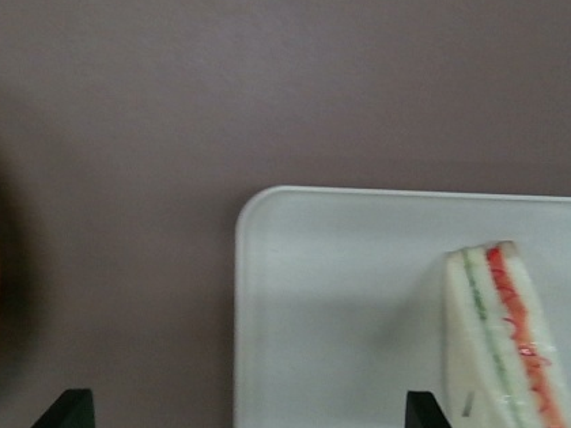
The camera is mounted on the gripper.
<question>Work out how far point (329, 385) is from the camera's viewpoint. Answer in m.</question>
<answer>The camera is 0.388 m from point (329, 385).</answer>
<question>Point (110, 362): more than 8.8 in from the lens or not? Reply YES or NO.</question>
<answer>YES.</answer>
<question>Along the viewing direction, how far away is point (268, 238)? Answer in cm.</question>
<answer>About 37.0 cm.</answer>
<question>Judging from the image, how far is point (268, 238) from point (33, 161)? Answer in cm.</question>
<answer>Best guess: 17.2 cm.</answer>
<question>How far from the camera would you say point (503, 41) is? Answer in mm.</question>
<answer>About 340 mm from the camera.</answer>
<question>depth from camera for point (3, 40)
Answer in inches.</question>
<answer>It's about 14.0 in away.</answer>
